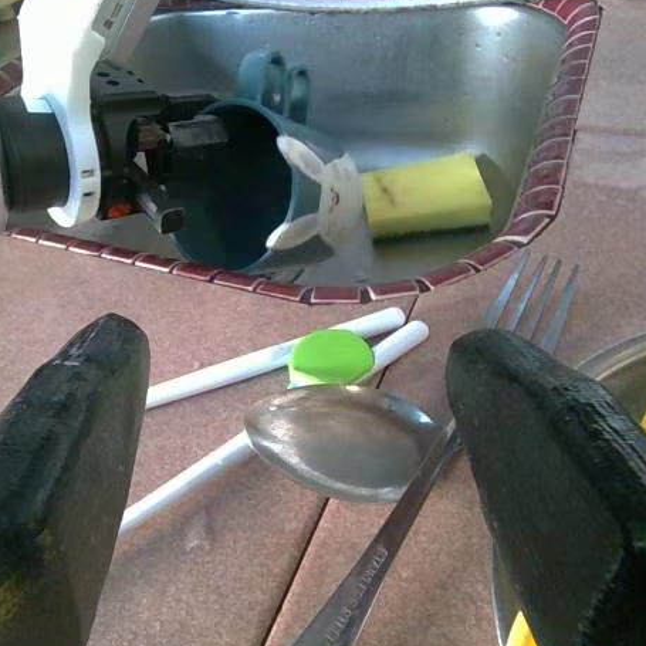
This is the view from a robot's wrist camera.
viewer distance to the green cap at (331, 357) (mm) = 177
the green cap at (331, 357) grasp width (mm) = 26
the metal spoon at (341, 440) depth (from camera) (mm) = 154
